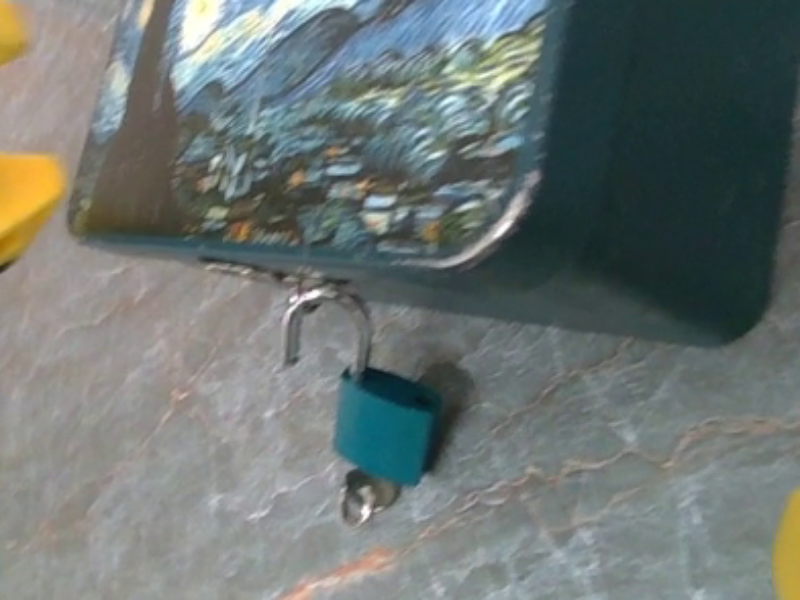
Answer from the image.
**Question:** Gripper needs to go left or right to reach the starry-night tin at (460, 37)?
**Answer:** Confirmed: right.

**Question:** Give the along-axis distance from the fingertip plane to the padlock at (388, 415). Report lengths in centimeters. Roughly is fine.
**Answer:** Approximately 8 centimeters.

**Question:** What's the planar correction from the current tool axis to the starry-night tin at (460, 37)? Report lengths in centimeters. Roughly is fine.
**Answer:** Move the gripper 1 centimeter right and 5 centimeters up.

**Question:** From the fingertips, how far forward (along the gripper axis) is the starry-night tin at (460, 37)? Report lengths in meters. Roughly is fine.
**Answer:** Approx. 0.05 meters.

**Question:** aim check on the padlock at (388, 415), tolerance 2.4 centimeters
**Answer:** No

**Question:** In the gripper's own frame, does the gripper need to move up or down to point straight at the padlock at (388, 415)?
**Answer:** For pointing at the padlock at (388, 415), the required vertical shift in the end effector's frame is down.

